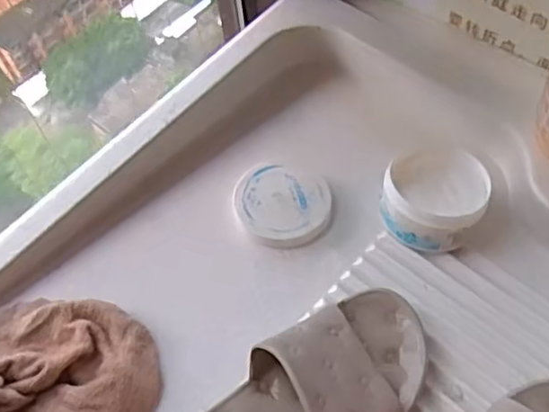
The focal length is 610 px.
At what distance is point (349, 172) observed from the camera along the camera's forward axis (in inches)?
24.20

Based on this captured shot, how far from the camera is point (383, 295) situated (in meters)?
0.525

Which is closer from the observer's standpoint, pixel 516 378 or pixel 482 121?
pixel 516 378

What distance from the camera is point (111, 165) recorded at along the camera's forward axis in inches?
23.90

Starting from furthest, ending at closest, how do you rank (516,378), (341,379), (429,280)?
(429,280) → (516,378) → (341,379)

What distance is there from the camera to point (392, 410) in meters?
0.459

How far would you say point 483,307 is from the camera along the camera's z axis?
0.545 metres

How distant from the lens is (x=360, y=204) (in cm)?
60.0

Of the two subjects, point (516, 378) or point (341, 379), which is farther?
point (516, 378)

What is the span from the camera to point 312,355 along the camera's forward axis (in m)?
0.453

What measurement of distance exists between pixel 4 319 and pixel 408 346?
0.353 metres

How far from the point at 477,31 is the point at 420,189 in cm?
21.5

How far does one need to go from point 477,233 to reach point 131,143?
0.352 metres

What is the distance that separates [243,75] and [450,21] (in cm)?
23.8

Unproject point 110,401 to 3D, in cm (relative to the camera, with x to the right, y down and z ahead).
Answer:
(-12.8, 15.2, 48.0)

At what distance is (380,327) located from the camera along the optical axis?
517mm

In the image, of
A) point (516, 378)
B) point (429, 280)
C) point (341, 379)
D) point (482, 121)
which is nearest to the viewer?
point (341, 379)

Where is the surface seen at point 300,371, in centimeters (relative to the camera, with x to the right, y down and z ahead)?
(1.9, 11.8, 43.9)

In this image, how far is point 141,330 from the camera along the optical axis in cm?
52.8

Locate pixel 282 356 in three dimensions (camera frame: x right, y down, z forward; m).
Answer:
(0.006, 0.109, 0.443)

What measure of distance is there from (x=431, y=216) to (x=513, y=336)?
0.125m

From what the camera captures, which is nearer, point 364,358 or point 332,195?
point 364,358

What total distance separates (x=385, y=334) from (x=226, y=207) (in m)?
0.194
